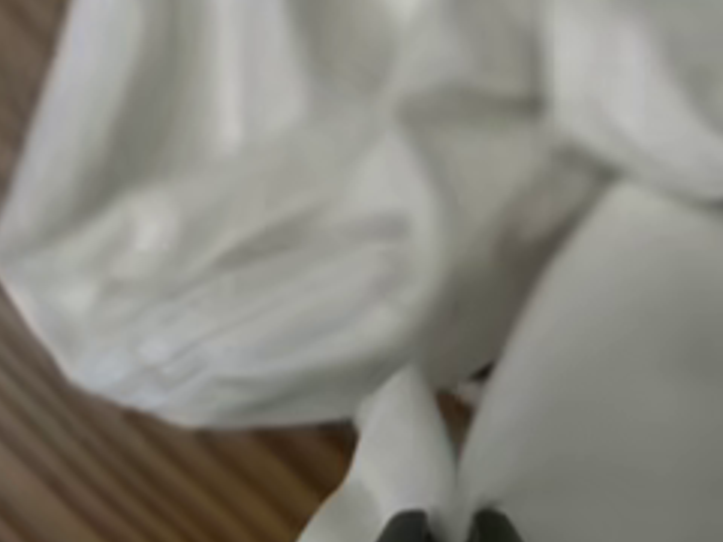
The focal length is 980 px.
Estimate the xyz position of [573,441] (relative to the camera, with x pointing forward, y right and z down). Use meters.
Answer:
(0.170, 0.037, 0.030)

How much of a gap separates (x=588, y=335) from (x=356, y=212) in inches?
1.80

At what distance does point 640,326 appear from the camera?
168 mm

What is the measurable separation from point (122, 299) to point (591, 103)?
3.55 inches

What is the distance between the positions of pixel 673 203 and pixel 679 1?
35 millimetres

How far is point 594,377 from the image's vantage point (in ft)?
0.555

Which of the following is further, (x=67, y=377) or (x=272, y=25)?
(x=67, y=377)

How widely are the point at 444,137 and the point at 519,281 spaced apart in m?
0.029

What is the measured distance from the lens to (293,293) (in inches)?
6.78

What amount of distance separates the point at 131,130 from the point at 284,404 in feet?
0.185

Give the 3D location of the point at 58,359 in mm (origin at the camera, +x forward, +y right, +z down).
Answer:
(188, -55, 16)

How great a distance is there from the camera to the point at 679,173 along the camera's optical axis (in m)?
0.163

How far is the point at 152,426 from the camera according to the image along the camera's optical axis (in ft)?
0.643

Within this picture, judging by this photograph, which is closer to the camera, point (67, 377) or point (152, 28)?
point (152, 28)

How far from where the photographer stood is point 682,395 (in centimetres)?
16.9

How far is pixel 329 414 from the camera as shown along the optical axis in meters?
0.182

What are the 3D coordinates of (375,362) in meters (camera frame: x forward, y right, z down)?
(0.172, 0.003, 0.016)

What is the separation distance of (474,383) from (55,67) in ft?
0.312

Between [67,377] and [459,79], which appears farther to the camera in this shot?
[67,377]

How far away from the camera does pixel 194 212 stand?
0.580ft

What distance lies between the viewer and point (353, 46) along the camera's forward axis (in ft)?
0.565
